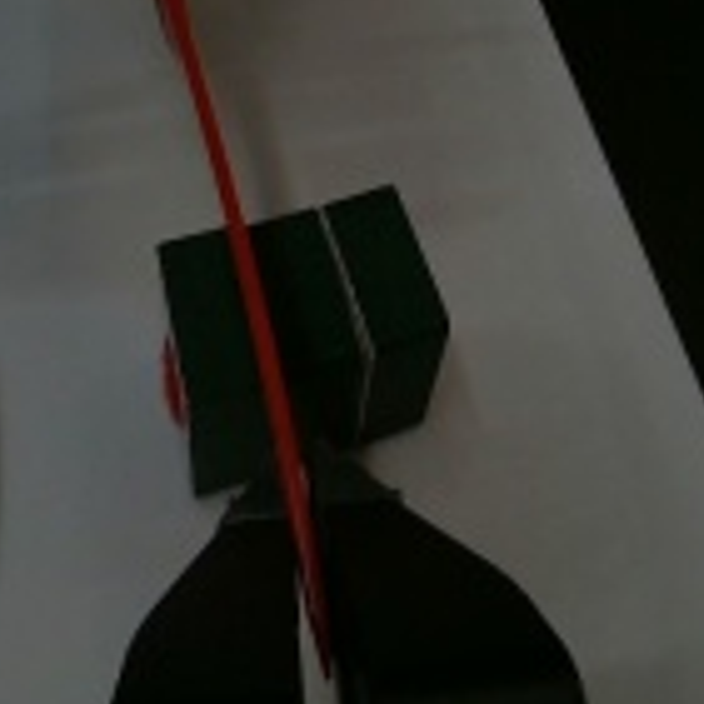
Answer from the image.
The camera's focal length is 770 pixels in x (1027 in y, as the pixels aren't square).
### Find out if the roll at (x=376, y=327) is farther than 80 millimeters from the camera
Yes.

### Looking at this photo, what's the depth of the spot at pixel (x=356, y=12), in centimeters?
29.4 centimeters.

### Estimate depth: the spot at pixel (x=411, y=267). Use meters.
0.194 meters.

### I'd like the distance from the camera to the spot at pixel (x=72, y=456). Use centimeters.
20.5 centimeters.

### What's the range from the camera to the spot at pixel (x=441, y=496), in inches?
8.3 inches.

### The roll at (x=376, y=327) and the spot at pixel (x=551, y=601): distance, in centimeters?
7.0 centimeters.

